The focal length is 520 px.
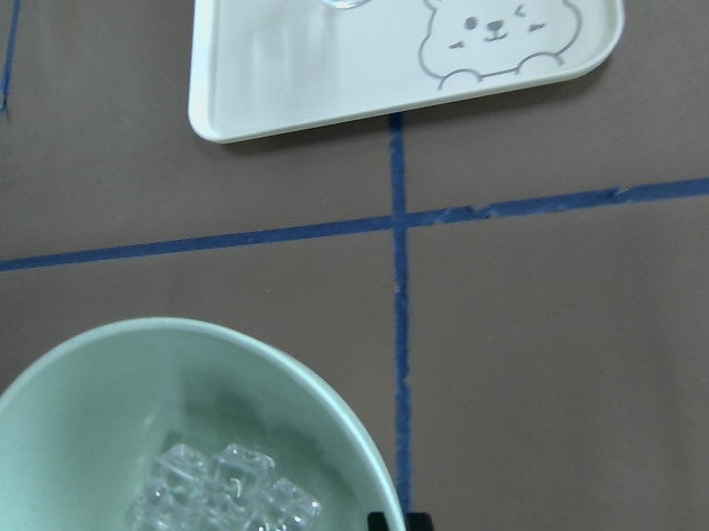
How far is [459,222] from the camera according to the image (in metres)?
0.336

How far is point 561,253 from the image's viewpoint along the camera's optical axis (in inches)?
12.24

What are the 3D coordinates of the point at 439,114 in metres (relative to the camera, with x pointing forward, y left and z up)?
(0.353, -0.058, 0.103)

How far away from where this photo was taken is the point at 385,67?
0.371 m

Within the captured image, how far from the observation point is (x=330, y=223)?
36.7cm

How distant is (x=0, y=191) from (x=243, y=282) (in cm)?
29.3

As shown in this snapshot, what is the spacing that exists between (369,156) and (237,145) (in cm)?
11.2

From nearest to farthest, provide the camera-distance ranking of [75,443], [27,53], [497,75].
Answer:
[75,443]
[497,75]
[27,53]

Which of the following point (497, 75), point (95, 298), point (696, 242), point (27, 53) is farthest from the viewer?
point (27, 53)

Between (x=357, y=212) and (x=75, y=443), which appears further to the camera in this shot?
(x=357, y=212)

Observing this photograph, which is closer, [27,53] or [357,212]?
[357,212]

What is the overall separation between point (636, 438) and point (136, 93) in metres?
0.458

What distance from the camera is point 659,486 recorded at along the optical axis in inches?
10.80

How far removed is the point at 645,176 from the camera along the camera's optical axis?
30.2 centimetres

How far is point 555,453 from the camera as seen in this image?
0.964ft

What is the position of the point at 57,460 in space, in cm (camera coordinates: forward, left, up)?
(18.6, 10.6, -7.0)

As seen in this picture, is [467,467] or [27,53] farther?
[27,53]

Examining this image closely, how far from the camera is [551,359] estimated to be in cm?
30.3

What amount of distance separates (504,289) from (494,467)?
0.105m

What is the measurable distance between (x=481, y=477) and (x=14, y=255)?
0.442 m

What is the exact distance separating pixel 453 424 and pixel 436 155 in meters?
0.174

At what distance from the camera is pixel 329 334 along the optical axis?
353 millimetres

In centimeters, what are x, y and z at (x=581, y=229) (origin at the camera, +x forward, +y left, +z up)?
(30.9, -13.6, 2.2)
